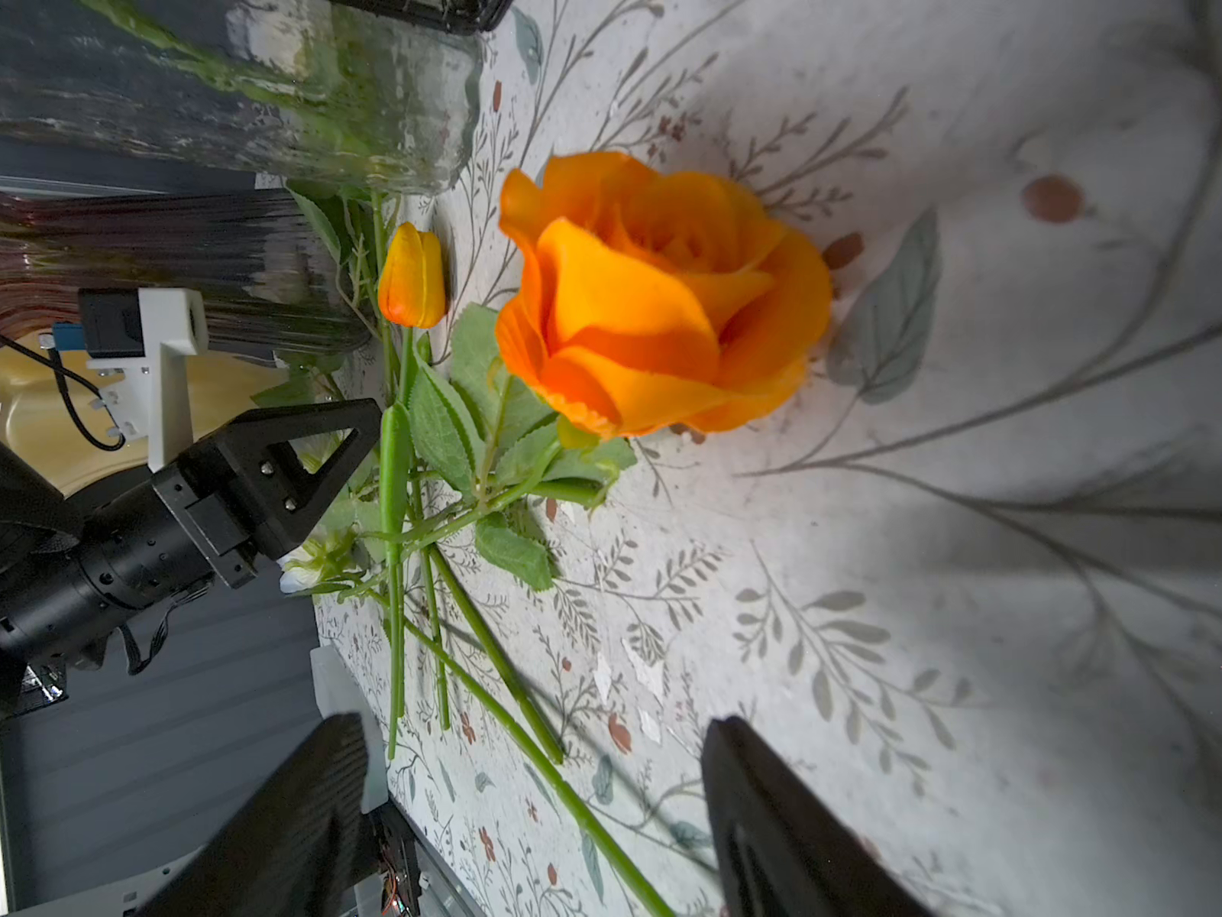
- Can you estimate how wide the orange tulip @ (x=409, y=291) actually is, in centimetres? Answer in a sentence.
- It measures about 2.9 cm.
- Let me know the depth of the green stem @ (x=567, y=794). In centimetres, please. Tell me briefly.
- 21.0 cm, roughly.
- How far is the orange rose @ (x=664, y=319) from where the picture was taken, in centimetres? Tell me briefly.
- Roughly 9.1 cm from the viewpoint.
